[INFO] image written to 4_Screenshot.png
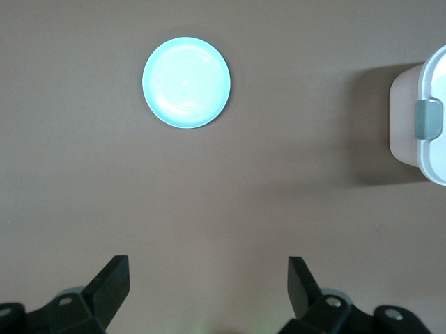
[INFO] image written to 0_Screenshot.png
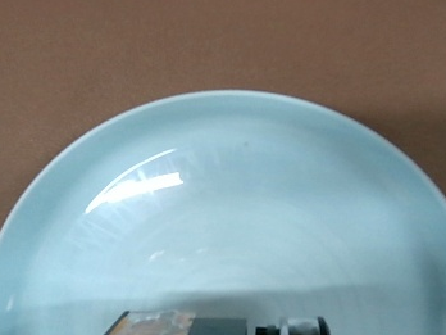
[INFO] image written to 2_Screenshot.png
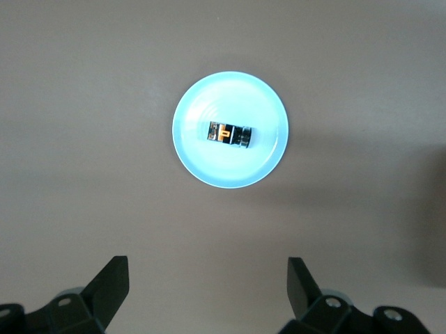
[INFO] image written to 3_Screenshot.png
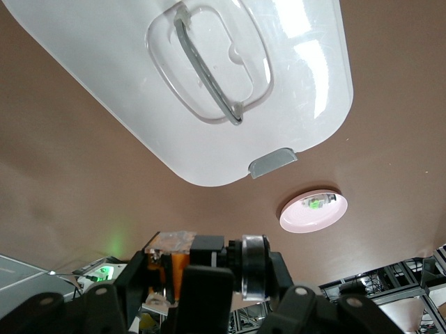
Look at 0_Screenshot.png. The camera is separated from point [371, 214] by 18.1 cm.
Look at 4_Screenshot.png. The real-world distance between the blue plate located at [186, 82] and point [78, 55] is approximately 24.1 cm.
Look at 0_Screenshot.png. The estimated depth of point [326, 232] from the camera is 18.4 cm.
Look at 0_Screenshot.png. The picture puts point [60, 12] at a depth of 20.0 cm.
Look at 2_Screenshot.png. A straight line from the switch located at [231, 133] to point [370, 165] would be 24.2 cm long.
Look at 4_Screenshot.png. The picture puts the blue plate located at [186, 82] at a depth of 57.5 cm.
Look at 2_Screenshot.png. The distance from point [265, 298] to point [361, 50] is 45.6 cm.
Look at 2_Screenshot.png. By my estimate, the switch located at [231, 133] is 41.4 cm from the camera.
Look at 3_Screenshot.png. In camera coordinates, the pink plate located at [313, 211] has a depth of 72.1 cm.
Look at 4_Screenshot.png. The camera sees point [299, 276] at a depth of 12.8 cm.
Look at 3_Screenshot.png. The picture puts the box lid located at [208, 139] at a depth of 31.3 cm.
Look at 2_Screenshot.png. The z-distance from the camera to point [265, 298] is 50.0 cm.
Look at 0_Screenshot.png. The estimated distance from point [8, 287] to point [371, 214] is 13.8 cm.
